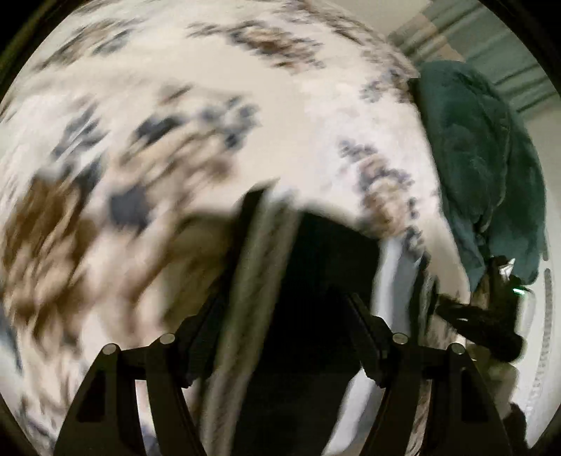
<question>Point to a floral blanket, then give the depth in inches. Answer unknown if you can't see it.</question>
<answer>[175, 116], 6.7 in</answer>
